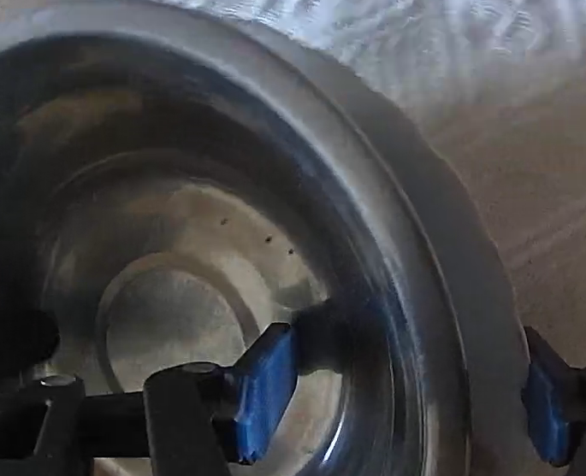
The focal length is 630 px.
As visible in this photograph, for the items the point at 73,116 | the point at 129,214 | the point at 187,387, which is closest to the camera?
the point at 187,387

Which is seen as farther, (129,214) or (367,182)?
(129,214)

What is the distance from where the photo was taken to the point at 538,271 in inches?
6.24

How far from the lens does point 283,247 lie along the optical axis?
0.154m

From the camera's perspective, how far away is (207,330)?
0.545ft

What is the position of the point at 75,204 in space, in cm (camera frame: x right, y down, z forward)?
(-5.9, -0.8, 16.4)

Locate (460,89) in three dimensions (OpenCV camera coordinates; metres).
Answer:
(0.044, -0.039, 0.162)

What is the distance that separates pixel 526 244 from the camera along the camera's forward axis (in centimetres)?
15.9

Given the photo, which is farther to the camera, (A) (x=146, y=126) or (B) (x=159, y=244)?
(B) (x=159, y=244)

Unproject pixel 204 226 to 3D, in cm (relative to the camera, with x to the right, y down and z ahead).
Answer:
(-2.2, -0.3, 16.1)

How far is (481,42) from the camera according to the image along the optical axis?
15.9cm

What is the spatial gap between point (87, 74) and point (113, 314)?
7.5 centimetres

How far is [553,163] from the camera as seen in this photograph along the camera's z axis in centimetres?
15.6

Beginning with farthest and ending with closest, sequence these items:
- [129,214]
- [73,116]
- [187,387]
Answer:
[129,214] → [73,116] → [187,387]

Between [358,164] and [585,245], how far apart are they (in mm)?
83

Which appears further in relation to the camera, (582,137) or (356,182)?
(582,137)

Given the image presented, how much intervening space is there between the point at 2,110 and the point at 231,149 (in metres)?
0.056

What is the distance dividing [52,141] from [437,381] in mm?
107

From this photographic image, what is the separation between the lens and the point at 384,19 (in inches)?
6.56

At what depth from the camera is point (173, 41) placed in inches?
4.43

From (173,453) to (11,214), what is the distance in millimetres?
108

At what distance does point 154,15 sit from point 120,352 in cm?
10.2

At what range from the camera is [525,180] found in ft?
0.519
